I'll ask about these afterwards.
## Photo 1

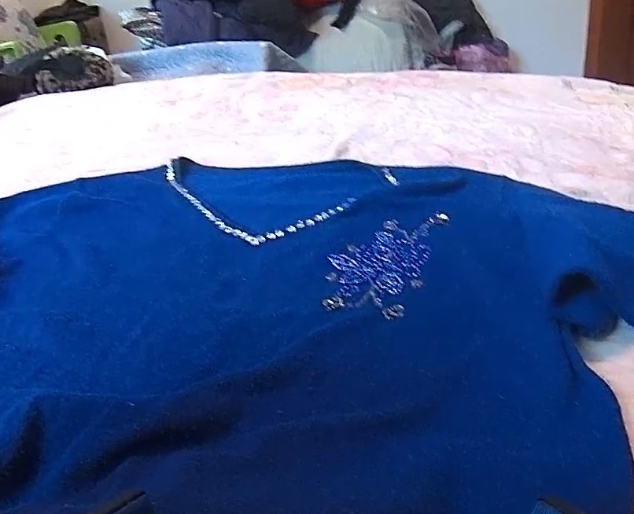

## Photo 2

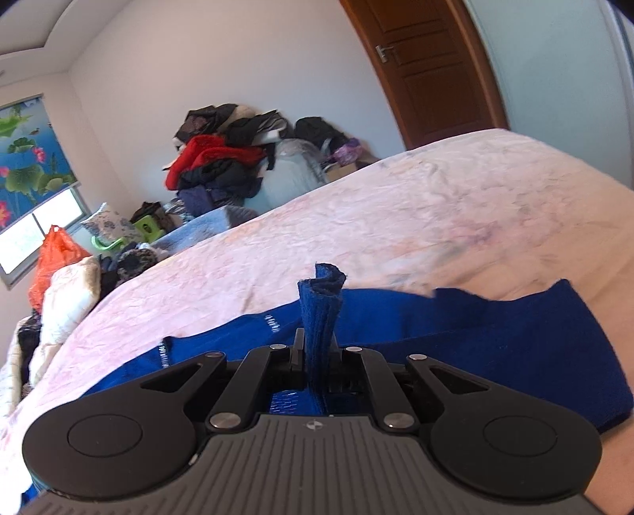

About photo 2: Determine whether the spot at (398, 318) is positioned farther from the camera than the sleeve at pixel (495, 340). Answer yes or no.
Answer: yes
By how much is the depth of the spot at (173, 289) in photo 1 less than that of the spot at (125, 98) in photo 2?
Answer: 1.740 meters
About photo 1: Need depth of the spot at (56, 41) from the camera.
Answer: 2.471 meters
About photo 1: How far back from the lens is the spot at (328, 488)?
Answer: 0.198 meters
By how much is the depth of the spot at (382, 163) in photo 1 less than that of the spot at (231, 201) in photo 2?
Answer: 1.261 meters
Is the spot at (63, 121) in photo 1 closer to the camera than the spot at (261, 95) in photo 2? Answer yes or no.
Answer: yes
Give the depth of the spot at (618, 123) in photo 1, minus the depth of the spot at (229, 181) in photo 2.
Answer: -1.102 meters
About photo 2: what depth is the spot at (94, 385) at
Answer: 0.324 meters
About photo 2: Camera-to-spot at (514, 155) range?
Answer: 0.348 meters
